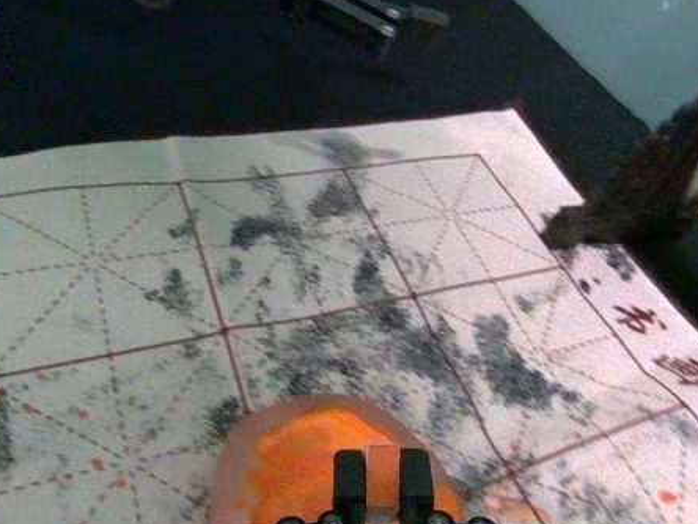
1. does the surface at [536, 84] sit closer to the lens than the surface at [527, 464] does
no
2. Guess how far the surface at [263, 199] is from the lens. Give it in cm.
34.5 centimetres
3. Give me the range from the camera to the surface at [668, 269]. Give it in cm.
36.9 centimetres
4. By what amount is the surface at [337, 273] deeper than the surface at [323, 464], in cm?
8.4 centimetres
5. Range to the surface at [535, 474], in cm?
26.1 centimetres
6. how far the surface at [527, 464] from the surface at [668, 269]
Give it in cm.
17.7 centimetres
